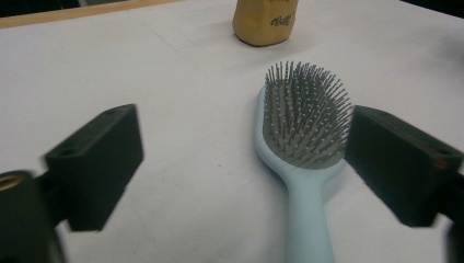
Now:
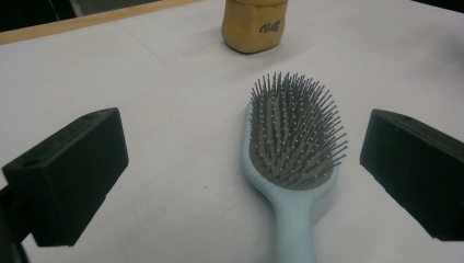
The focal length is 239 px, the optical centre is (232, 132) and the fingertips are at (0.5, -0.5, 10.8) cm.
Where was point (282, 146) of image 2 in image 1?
[296, 126]
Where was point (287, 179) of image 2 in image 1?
[300, 158]
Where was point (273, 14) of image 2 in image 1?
[284, 8]
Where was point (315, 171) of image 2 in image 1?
[329, 149]
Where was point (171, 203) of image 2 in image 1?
[185, 179]
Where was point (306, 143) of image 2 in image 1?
[320, 123]
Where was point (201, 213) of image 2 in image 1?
[215, 189]
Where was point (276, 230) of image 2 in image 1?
[289, 206]
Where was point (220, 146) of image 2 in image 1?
[232, 129]
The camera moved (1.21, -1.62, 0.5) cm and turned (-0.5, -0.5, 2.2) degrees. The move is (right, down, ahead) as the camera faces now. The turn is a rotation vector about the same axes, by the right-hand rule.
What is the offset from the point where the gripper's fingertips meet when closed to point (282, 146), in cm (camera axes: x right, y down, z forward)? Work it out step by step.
Match in image 1: (296, 126)
Lens distortion: small
Without the rotation = (296, 126) rotated by (0.5, 0.5, -2.2) degrees = (298, 121)
Disparity in y = 121 - 146 = -25 px
Pixels from centre = 121 - 132 = -11 px
Depth = (focal length * move down - pixels from centre * move ahead) / disparity = (239 * (-1.62) - (-11) * 0.5) / (-25) = (-387.18 - (-5.5)) / (-25) = -381.68 / (-25) = 15.3 cm
Right of the camera = (x - centre x) * depth / focal length = (282 - 232) * 15.3 / 239 = 3.2 cm
Down from the camera = (y - centre y) * depth / focal length = (146 - 132) * 15.3 / 239 = 0.9 cm
Offset = (right, down, depth) - fingertips = (3.2, 0.9, 15.3) - (0.5, -0.5, 10.8) = (2.7, 1.4, 4.5) cm
Would closing now pinch that exact spot? no
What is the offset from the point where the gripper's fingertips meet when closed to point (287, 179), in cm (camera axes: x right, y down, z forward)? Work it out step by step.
Match in image 1: (300, 158)
Lens distortion: small
Without the rotation = (300, 158) rotated by (0.5, 0.5, -2.2) degrees = (303, 153)
Disparity in y = 153 - 179 = -26 px
Pixels from centre = 153 - 132 = 21 px
Depth = (focal length * move down - pixels from centre * move ahead) / disparity = (239 * (-1.62) - 21 * 0.5) / (-26) = (-387.18 - 10.5) / (-26) = -397.68 / (-26) = 15.3 cm
Right of the camera = (x - centre x) * depth / focal length = (287 - 232) * 15.3 / 239 = 3.5 cm
Down from the camera = (y - centre y) * depth / focal length = (179 - 132) * 15.3 / 239 = 3.0 cm
Offset = (right, down, depth) - fingertips = (3.5, 3.0, 15.3) - (0.5, -0.5, 10.8) = (3.0, 3.5, 4.5) cm
Would closing now pinch that exact spot? no
